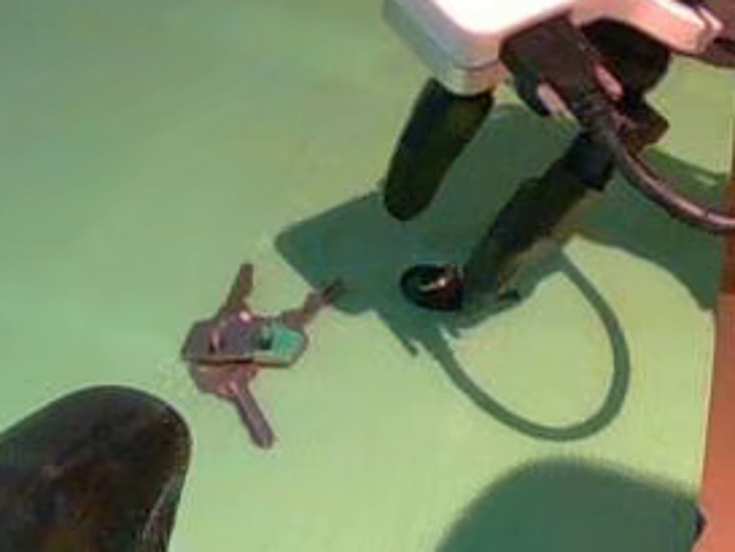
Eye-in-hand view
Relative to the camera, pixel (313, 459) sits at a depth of 328 millimeters.
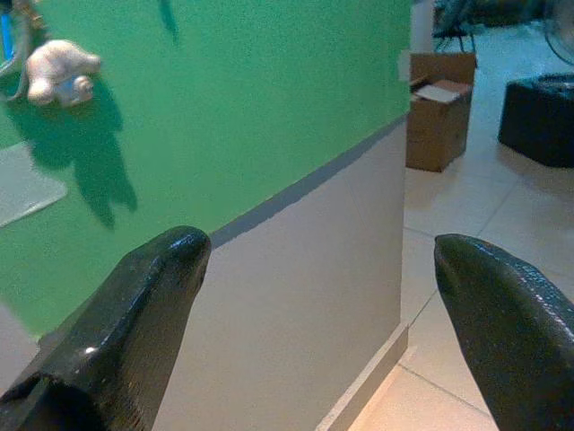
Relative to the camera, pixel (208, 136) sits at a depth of 344 millimeters.
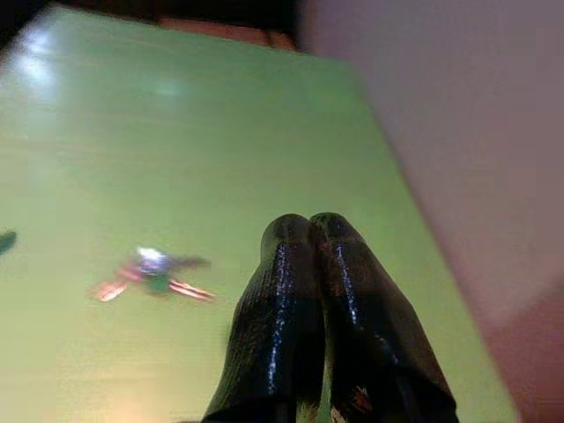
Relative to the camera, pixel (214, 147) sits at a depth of 354 millimeters.
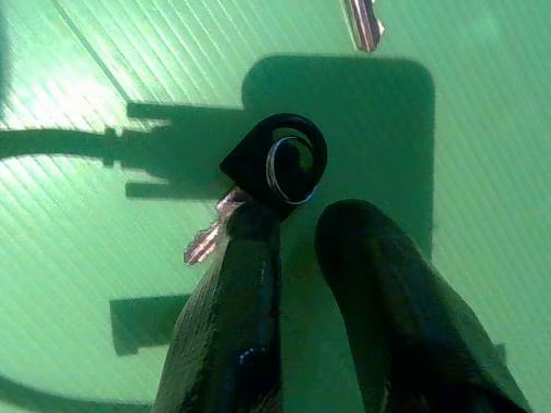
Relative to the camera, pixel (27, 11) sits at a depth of 95 millimeters.
